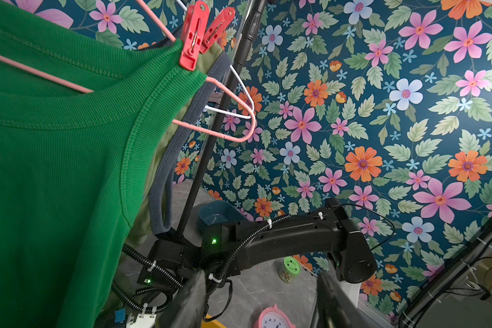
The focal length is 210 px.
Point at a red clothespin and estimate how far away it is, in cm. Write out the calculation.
Position in the image: (196, 17)
Edges: (183, 67), (201, 0)
Apparent size = √((201 − 183)² + (67 − 0)²) = 69 px
Actual size ≈ 5.7 cm
Depth = focal length × actual size / apparent size = 210 × 5.7 / 69 = 17.3 cm
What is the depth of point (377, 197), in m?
0.74
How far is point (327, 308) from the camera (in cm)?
8.0
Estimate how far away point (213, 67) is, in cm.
26.5
